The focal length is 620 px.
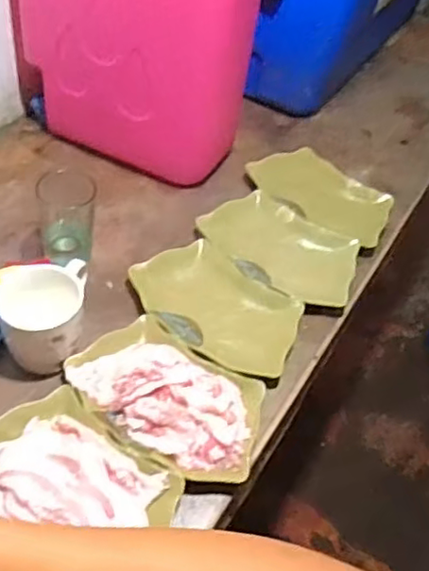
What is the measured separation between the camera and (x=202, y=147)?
913mm

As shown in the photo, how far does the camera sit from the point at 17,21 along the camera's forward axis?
0.888 metres

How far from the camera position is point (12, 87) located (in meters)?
0.977

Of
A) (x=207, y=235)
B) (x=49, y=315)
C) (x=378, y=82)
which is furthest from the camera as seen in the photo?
(x=378, y=82)

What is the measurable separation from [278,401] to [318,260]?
0.720 ft

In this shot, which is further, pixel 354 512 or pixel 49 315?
pixel 354 512

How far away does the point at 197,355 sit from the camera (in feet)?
2.350

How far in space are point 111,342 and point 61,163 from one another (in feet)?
1.230

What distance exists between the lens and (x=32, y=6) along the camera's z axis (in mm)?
816

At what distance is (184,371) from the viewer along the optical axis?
0.688 metres

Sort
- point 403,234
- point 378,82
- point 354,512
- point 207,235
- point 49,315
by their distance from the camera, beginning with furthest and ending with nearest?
point 354,512, point 378,82, point 403,234, point 207,235, point 49,315

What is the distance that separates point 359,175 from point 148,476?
2.101ft

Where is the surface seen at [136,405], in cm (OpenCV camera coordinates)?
(-8.2, 12.6, 64.9)

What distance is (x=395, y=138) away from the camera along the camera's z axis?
1.109m

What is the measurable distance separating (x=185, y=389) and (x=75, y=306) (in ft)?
0.488

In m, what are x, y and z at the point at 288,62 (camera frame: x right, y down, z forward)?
(0.117, -0.358, 1.009)

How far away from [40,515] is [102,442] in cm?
9.2

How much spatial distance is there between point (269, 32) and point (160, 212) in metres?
0.343

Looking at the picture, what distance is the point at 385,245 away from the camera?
3.002 feet

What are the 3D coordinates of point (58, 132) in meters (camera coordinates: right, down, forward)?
(-0.248, -0.242, 0.963)

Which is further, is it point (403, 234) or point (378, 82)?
point (378, 82)

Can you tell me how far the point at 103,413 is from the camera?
0.648 meters

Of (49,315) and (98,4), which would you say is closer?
(49,315)
